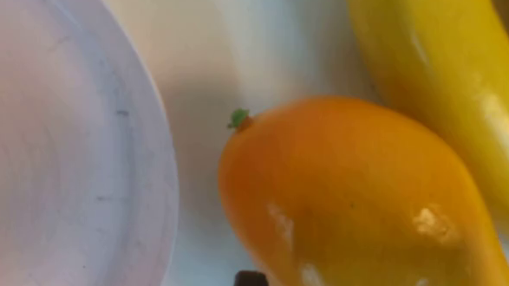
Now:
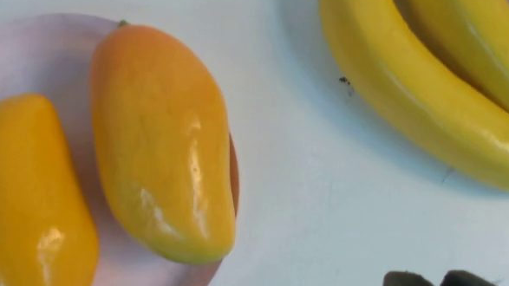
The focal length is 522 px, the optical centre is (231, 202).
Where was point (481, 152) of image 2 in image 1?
out of view
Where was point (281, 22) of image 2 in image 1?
out of view
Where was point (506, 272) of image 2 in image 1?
out of view
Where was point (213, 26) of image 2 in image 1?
out of view
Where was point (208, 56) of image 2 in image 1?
out of view
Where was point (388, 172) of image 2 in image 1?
hidden
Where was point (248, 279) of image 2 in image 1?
out of view
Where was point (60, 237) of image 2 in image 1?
out of view
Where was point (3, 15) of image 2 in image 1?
out of view
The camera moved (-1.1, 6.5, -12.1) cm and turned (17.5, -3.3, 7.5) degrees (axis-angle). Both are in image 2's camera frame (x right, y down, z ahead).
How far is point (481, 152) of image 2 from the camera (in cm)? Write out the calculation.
Match in image 1: out of view, so can't triangulate
Depth ≈ 25.8 cm
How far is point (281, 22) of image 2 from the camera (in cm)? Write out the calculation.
Match in image 1: out of view, so can't triangulate
Depth ≈ 30.0 cm
